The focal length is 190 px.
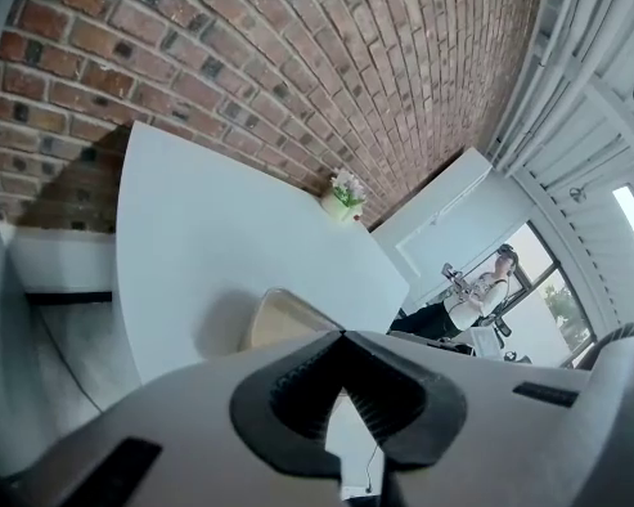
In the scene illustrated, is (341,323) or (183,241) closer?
(183,241)

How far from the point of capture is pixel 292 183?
704 millimetres

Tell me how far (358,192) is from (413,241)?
203.0 centimetres

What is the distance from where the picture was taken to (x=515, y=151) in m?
1.28

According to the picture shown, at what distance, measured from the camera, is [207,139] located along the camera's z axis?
0.40 metres

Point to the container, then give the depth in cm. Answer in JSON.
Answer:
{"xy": [280, 317], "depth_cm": 27.1}

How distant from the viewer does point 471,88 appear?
61.6 cm

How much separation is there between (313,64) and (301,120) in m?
0.16

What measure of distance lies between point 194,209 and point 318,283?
0.27 meters

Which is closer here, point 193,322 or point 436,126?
point 193,322

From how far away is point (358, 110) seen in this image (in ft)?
1.74

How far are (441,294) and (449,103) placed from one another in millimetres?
2443

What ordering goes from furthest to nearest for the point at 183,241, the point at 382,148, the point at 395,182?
the point at 395,182, the point at 382,148, the point at 183,241

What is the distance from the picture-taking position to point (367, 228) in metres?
1.71

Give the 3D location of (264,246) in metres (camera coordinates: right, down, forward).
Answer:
(-0.099, -0.013, 0.363)

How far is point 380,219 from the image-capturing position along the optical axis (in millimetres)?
1670

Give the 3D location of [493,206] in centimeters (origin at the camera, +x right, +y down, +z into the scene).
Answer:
(230.8, -58.9, 189.7)

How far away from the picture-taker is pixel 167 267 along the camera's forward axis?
20.2 cm
